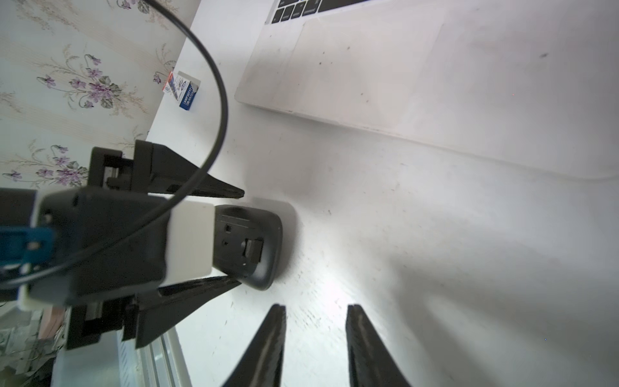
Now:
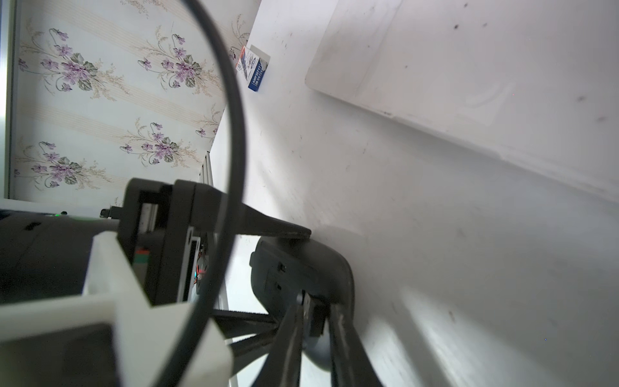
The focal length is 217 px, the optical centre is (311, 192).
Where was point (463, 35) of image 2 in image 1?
[323, 67]
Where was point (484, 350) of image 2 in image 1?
[343, 220]
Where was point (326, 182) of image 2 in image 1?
[256, 165]
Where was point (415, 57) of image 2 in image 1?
[303, 79]
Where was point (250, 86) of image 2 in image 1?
[181, 105]
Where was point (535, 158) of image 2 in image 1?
[352, 122]
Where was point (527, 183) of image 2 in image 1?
[351, 134]
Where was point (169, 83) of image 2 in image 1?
[79, 103]
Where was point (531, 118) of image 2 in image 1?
[350, 105]
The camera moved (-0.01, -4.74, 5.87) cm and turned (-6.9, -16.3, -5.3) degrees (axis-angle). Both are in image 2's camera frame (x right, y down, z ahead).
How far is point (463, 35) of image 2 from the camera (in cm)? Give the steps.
Match in image 1: (323, 67)
Lens distortion: small, but non-square pixels can throw off triangulation
Estimated depth ≈ 9.8 cm
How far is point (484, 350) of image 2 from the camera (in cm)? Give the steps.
Match in image 1: (343, 220)
Lens distortion: small, but non-square pixels can throw off triangulation
Estimated depth ≈ 7.6 cm
